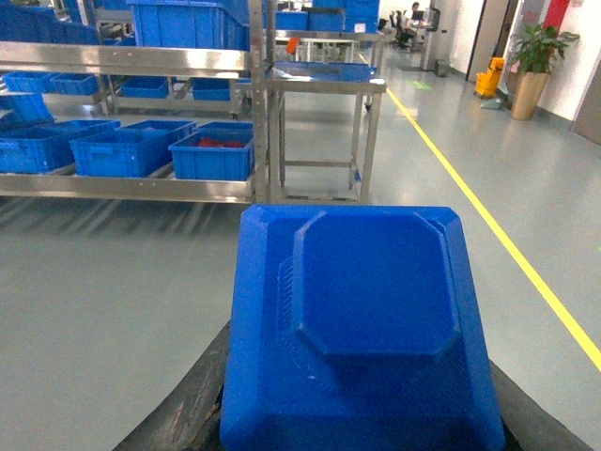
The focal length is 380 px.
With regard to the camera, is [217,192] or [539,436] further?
[217,192]

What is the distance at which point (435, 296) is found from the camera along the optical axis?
0.212 ft

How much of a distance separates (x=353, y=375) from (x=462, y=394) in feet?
0.062

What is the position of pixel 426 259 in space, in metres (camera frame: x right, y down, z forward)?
(0.021, 0.005, 0.068)

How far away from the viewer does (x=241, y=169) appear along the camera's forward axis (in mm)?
1763

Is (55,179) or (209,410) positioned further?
(55,179)

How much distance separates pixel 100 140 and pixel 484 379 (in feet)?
7.289

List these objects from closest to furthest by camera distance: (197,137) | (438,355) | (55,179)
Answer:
(438,355) < (55,179) < (197,137)

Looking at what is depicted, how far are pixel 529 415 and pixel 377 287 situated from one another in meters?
0.036

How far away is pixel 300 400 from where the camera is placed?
61mm

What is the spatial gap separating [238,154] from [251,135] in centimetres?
41.3

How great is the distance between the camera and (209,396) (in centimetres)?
6.4

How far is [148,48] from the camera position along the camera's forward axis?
145.4cm

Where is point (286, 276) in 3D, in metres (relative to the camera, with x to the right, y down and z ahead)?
(-0.004, 0.007, 0.067)

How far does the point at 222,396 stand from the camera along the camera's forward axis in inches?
2.51

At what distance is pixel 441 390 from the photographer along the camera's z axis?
6.3 cm

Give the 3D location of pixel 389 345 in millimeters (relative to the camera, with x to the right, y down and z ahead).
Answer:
(13, 18, 60)

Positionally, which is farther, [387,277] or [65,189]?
[65,189]

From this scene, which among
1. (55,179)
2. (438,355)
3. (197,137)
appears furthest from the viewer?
(197,137)

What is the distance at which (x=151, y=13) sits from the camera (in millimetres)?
1417

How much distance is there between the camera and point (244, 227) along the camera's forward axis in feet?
0.236

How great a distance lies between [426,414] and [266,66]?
2.073m
